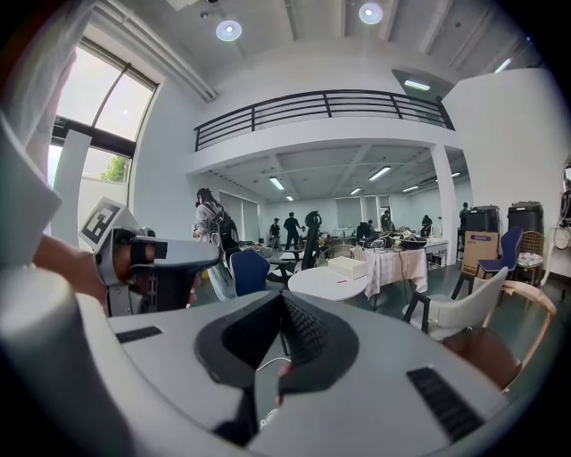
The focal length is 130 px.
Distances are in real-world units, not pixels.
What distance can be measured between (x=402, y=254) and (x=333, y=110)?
8.956 feet

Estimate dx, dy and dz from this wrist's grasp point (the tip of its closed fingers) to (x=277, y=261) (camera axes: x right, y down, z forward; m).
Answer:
(-0.058, 0.329, 1.275)

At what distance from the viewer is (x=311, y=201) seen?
5.296 meters

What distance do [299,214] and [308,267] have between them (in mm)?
4103

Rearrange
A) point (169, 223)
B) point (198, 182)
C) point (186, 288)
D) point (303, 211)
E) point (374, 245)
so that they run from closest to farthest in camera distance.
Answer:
point (186, 288) < point (374, 245) < point (169, 223) < point (198, 182) < point (303, 211)

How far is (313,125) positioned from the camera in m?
1.970

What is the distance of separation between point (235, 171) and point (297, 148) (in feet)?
6.838

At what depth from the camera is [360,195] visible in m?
5.007

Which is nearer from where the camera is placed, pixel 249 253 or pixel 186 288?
pixel 186 288

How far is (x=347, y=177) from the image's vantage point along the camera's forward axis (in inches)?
162.10

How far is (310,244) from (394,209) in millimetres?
5665

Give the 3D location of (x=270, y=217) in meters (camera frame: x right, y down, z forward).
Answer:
(-0.520, -0.345, 5.572)

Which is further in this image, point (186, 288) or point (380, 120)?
point (380, 120)

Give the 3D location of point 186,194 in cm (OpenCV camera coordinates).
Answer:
(-219.1, -71.0, 261.1)

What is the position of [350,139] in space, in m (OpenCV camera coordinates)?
(1.124, -1.443, 1.898)

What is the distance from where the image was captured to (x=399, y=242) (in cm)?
117.7

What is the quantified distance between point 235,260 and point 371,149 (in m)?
3.573

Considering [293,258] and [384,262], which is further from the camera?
[293,258]

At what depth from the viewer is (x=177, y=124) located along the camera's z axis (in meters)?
2.103

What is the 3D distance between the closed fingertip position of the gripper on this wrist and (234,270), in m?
1.023

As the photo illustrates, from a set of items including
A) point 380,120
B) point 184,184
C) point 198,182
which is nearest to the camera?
point 380,120

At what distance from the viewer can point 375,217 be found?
4959 millimetres

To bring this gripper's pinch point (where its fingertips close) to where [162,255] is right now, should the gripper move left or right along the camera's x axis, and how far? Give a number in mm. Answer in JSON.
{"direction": "left", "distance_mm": 115}

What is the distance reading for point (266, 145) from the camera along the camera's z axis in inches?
85.31

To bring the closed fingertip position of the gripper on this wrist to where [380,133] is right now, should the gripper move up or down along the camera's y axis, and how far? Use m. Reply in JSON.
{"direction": "up", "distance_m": 1.634}

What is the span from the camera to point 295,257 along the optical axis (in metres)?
1.897

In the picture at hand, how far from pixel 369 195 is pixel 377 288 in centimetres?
504.0
